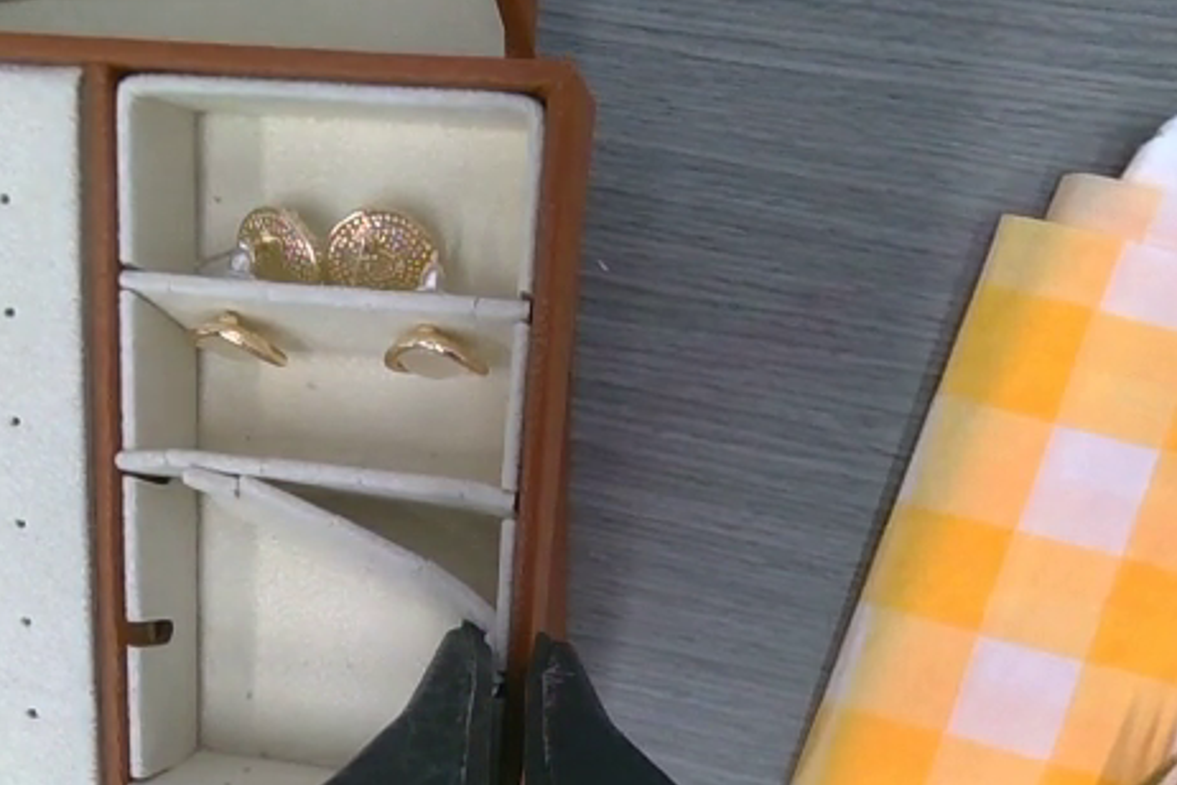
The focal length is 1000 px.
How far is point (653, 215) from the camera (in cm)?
24.5
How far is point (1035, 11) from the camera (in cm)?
22.5
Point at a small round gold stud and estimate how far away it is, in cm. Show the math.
Location: (426, 352)
Opposite edges: (389, 345), (482, 360)
Apparent span = √((482 - 389)² + (360 - 345)²) = 94 px
Actual span ≈ 1.3 cm
Depth = focal length × actual span / apparent span = 1000 × 1.3 / 94 = 13.8 cm
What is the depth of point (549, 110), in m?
0.12
